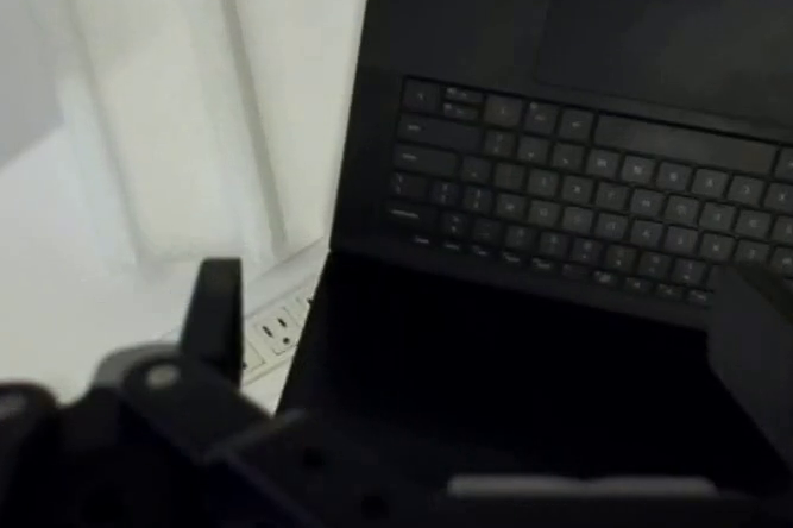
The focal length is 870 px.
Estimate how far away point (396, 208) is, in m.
0.523
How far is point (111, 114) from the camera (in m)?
0.537
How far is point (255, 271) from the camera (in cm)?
56.8
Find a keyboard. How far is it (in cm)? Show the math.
Location: (603, 199)
Edges: (648, 298), (679, 126)
Apparent size = √((679 − 648)² + (298 − 126)²) = 175 px
True size ≈ 10.4 cm
Depth = focal length × true size ÷ apparent size = 870 × 10.4 ÷ 175 = 51.7 cm
